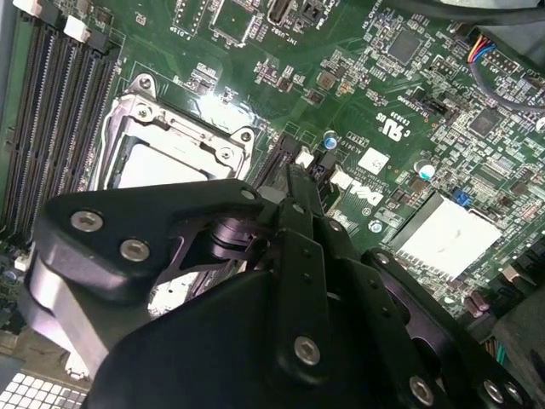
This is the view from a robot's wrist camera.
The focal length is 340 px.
How far off is the motherboard located at (392, 128) from whoever took this picture? A rough figure will do. Reply in plain English.
It's about 17 centimeters away.
I want to know how far point (134, 141) is from the camera. A rough figure will do. Reply in plain English.
About 18 centimeters.
Which is further into the scene, point (306, 357) or point (283, 252)? Reply in plain English.
Point (283, 252) sits farther back.
Guess how far point (23, 351) is from the lens. A rough figure will do. Reply in plain English.
Roughly 23 centimeters from the viewpoint.
Check: point (449, 99) nearer than 7 centimeters to camera? Yes or no?
no
Distance of point (138, 263) from the lens? A rough figure will do. Reply in plain English.
Somewhere near 7 centimeters.
